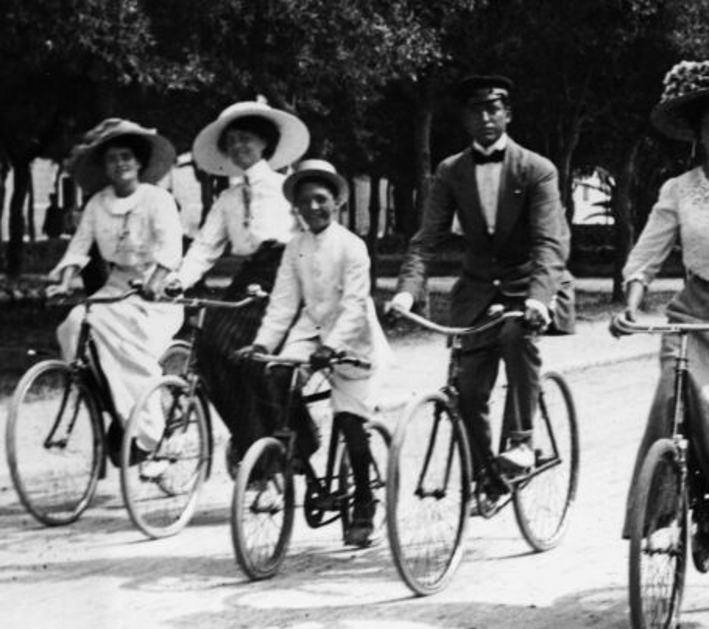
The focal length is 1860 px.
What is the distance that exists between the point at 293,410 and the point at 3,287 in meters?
18.9

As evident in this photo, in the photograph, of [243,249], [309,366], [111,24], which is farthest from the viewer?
[111,24]

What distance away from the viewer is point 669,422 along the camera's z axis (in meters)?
6.25

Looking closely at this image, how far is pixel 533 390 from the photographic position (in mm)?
7880

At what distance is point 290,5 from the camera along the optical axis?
18.4 meters

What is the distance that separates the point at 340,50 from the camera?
1915 cm

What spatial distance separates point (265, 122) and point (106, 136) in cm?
89

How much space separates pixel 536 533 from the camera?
26.8 ft

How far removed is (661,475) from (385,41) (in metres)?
14.0

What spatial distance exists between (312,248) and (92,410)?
1.80 meters

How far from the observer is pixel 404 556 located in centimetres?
712

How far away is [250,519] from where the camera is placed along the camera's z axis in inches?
292

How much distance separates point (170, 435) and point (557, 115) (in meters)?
20.9

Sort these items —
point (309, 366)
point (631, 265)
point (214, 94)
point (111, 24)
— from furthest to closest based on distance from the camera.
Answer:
point (214, 94) → point (111, 24) → point (309, 366) → point (631, 265)

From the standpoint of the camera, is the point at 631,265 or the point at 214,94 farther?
the point at 214,94

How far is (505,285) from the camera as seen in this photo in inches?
309

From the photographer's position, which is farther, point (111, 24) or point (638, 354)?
point (638, 354)

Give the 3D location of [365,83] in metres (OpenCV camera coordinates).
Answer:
(0.12, -2.51, 20.17)

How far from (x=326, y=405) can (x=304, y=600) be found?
6.48m

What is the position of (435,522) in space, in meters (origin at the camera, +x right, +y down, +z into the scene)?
(0.32, 0.82, 7.32)

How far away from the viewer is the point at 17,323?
24.2 m

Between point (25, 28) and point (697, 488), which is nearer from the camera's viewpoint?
point (697, 488)

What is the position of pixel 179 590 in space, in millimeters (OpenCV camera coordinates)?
(-682, 1087, 7406)
